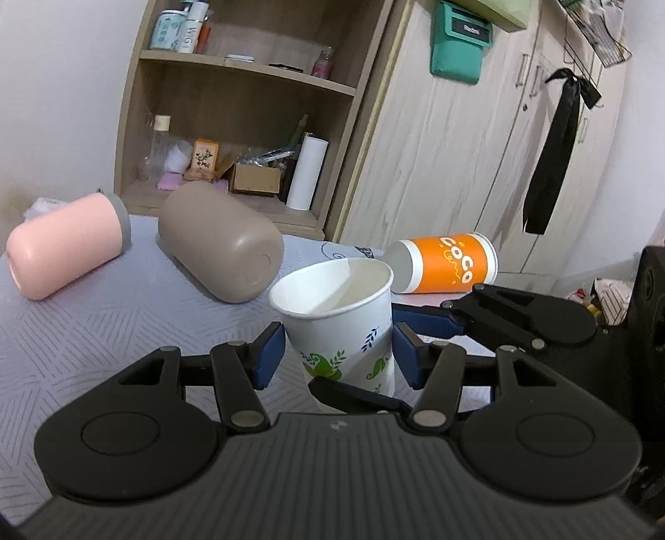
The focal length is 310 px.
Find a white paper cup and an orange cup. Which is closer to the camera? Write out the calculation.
White paper cup: pixel (338, 329), depth ≈ 12.2 cm
Orange cup: pixel (451, 263), depth ≈ 32.8 cm
Comparison: 12.2 < 32.8
Answer: white paper cup
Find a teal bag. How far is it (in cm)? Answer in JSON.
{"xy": [460, 36], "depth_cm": 46.3}
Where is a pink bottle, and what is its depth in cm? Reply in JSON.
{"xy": [75, 246], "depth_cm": 16.7}
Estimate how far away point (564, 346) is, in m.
0.116
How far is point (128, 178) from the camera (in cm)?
55.3
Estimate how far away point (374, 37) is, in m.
0.524
